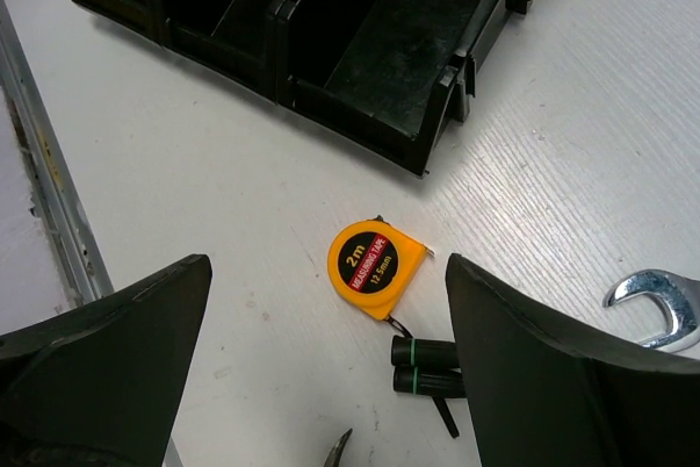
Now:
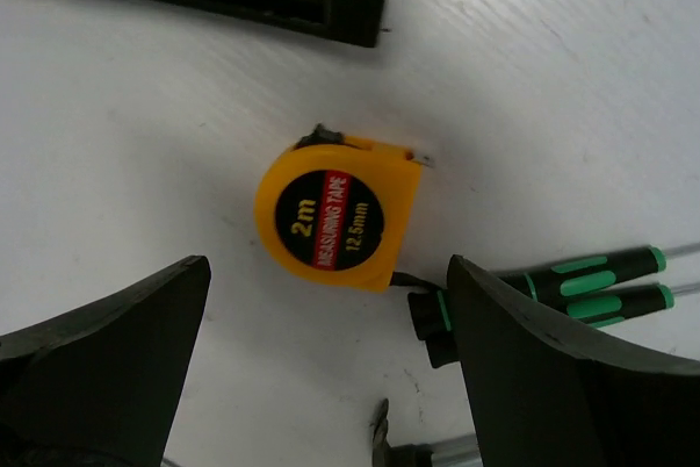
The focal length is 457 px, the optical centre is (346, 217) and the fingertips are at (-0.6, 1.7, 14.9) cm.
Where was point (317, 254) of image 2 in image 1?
[353, 279]
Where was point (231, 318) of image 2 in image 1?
[279, 324]
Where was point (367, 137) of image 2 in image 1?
[403, 232]
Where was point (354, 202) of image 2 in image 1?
[385, 255]
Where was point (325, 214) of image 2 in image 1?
[367, 257]
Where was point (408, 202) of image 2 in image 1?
[412, 264]
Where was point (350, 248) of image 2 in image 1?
[372, 280]
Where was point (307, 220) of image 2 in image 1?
[357, 257]
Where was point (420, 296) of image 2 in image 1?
[400, 338]
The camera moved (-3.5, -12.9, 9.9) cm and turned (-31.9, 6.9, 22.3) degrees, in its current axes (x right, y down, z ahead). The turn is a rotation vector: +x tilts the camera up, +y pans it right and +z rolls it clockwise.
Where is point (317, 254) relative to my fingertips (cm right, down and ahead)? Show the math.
In image 1: (353, 279)
Lens distortion: small
Without the rotation = (353, 279) rotated by (31.9, -6.9, -22.3) degrees = (268, 22)
Disparity in y = 22 - 254 = -232 px
Pixels from centre = 22 - 217 = -195 px
Depth = (focal length · move down - pixels from centre · move ahead) / disparity = (457 · (-12.9) - (-195) · 9.9) / (-232) = (-5895.3 - (-1930.5)) / (-232) = -3964.8 / (-232) = 17.1 cm
Right of the camera = (x - centre x) · depth / focal length = (317 - 346) · 17.1 / 457 = -1.1 cm
Down from the camera = (y - centre y) · depth / focal length = (254 - 217) · 17.1 / 457 = 1.4 cm
Offset = (right, down, depth) - fingertips = (-1.1, 1.4, 17.1) - (-0.6, 1.7, 14.9) = (-0.5, -0.3, 2.2) cm
Between the fingers? no
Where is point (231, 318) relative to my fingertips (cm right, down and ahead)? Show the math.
In image 1: (279, 324)
Lens distortion: small
Without the rotation = (279, 324) rotated by (31.9, -6.9, -22.3) degrees = (217, 98)
Disparity in y = 98 - 318 = -220 px
Pixels from centre = 98 - 217 = -119 px
Depth = (focal length · move down - pixels from centre · move ahead) / disparity = (457 · (-12.9) - (-119) · 9.9) / (-220) = (-5895.3 - (-1178.1)) / (-220) = -4717.2 / (-220) = 21.4 cm
Right of the camera = (x - centre x) · depth / focal length = (231 - 346) · 21.4 / 457 = -5.4 cm
Down from the camera = (y - centre y) · depth / focal length = (318 - 217) · 21.4 / 457 = 4.7 cm
Offset = (right, down, depth) - fingertips = (-5.4, 4.7, 21.4) - (-0.6, 1.7, 14.9) = (-4.8, 3.0, 6.5) cm
Between the fingers? no
